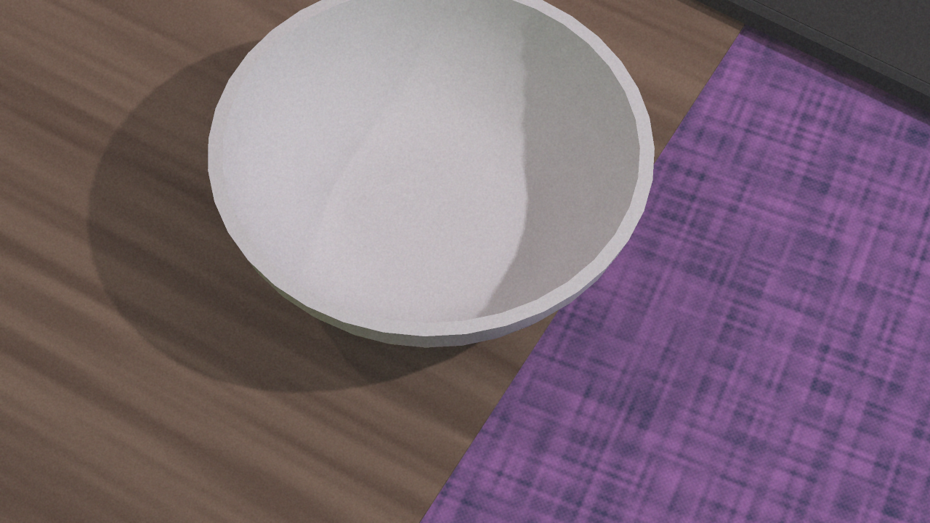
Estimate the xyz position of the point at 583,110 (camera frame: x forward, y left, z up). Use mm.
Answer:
(376, -26, 33)

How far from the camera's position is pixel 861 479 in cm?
34.7

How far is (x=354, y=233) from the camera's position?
0.372 metres

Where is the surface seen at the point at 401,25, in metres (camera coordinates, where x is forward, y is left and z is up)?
(0.383, 0.014, 0.053)

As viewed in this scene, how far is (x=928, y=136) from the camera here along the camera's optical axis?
0.395 meters

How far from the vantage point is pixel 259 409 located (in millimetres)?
353

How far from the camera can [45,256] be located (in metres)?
0.373

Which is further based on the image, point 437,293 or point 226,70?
point 226,70

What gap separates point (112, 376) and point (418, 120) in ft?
0.294

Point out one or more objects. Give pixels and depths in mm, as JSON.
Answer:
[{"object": "bowl", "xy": [431, 164], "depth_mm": 383}]

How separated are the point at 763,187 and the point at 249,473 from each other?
13.2cm

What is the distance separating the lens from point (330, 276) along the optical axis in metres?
0.364

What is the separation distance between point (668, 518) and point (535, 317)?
0.049 m

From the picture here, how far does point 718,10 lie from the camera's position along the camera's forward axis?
411 millimetres

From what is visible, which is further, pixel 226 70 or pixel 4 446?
pixel 226 70

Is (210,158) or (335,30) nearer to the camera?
(210,158)

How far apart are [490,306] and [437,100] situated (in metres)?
0.056

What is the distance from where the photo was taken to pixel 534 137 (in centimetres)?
38.3
